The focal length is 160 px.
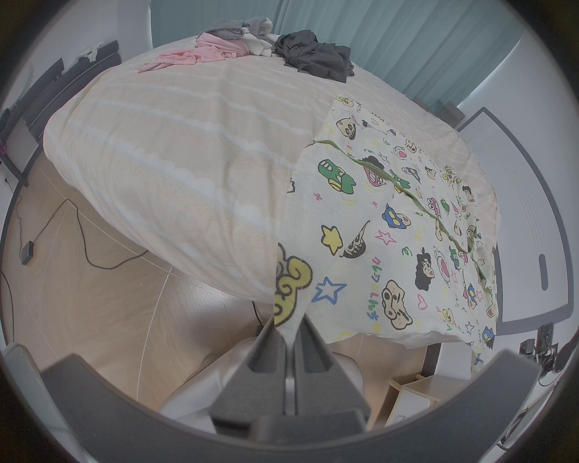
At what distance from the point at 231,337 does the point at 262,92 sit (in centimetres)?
67.3

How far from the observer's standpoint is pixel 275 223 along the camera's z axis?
149 mm

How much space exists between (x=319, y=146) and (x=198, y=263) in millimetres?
199

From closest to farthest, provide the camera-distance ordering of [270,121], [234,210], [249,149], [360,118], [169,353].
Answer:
[234,210] → [249,149] → [270,121] → [360,118] → [169,353]

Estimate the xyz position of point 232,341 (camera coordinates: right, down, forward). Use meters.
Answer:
(-0.191, 0.373, 0.443)

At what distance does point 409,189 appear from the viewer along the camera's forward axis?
220mm

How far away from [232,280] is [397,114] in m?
0.706

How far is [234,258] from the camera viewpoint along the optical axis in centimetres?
15.1

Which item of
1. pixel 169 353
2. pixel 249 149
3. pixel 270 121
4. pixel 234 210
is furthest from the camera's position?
pixel 169 353

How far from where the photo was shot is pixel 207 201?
5.52 inches

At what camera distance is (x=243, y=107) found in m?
0.198

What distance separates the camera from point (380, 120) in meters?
0.300

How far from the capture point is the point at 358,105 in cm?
29.1

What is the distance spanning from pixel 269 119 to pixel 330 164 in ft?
0.423

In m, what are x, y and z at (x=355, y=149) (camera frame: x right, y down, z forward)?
(0.106, -0.131, 0.218)

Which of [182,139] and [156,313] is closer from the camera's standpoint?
[182,139]

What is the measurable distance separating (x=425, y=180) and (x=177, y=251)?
0.478m

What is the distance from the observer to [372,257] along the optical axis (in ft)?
0.510

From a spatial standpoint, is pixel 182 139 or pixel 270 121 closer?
pixel 182 139

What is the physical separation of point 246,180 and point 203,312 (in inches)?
20.35

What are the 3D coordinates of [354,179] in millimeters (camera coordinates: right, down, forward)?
(74, -60, 163)

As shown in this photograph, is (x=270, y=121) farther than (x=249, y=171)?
Yes

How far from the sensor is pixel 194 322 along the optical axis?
1.425 ft
